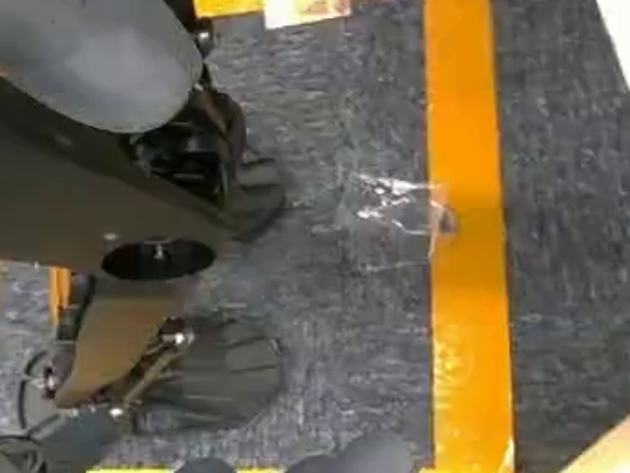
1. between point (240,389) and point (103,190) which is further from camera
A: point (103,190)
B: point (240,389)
B
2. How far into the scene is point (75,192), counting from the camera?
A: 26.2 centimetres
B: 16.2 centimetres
A
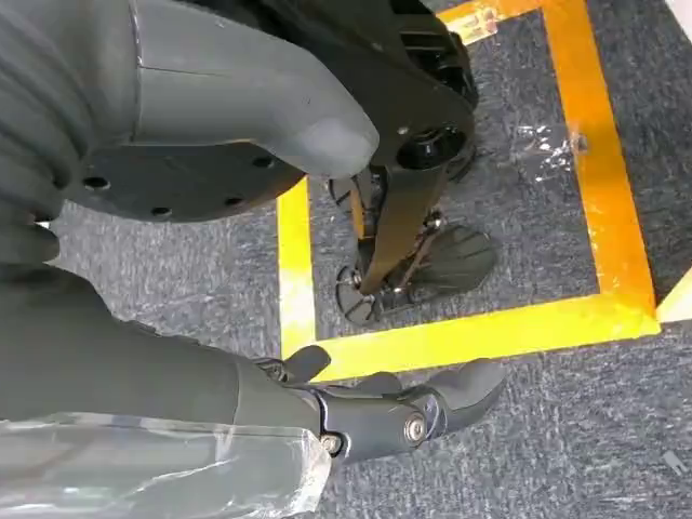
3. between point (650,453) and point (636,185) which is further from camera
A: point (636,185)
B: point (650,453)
A
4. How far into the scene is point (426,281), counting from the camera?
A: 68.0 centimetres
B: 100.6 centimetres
A
